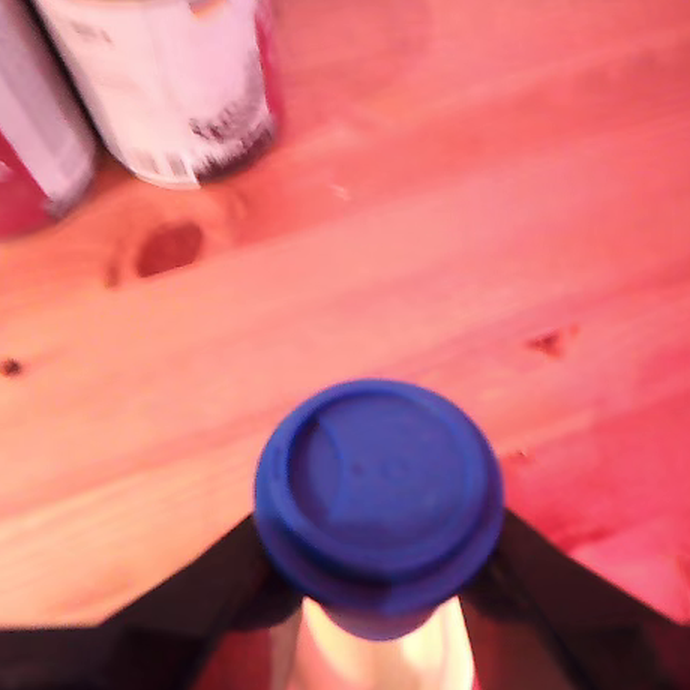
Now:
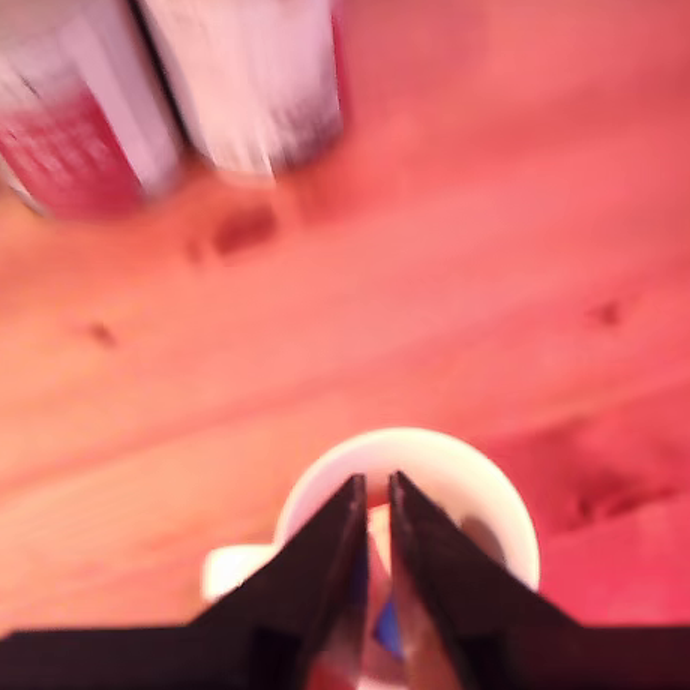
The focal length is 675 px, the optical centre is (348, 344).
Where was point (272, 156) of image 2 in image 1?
[195, 167]
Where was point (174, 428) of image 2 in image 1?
[94, 473]
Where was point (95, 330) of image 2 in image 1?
[2, 364]
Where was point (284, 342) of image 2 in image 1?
[212, 375]
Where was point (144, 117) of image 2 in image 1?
[49, 130]
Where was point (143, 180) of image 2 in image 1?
[53, 196]
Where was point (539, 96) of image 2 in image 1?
[481, 100]
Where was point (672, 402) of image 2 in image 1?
[612, 435]
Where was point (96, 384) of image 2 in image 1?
[7, 426]
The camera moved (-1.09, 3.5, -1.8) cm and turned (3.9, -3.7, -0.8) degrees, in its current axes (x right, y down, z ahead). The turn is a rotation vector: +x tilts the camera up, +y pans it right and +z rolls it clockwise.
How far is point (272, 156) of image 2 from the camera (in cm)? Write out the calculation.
In image 1: (195, 167)
Lens distortion: small
Corrected for the turn = (195, 167) rotated by (-3.9, 3.7, 0.8) degrees = (244, 215)
Disparity in y = 215 − 156 = 59 px
Pixels from centre = 215 − 344 = -129 px
Depth = (focal length × move down − pixels from centre × move ahead) / disparity = (675 × 3.5 − (-129) × (-1.8)) / 59 = (2362.5 − 232.2) / 59 = 2130.3 / 59 = 36.1 cm
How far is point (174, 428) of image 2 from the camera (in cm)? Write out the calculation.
In image 1: (94, 473)
Lens distortion: small
Corrected for the turn = (94, 473) rotated by (-3.9, 3.7, 0.8) degrees = (137, 515)
Disparity in y = 515 − 428 = 87 px
Pixels from centre = 515 − 344 = 171 px
Depth = (focal length × move down − pixels from centre × move ahead) / disparity = (675 × 3.5 − 171 × (-1.8)) / 87 = (2362.5 − (-307.8)) / 87 = 2670.3 / 87 = 30.7 cm
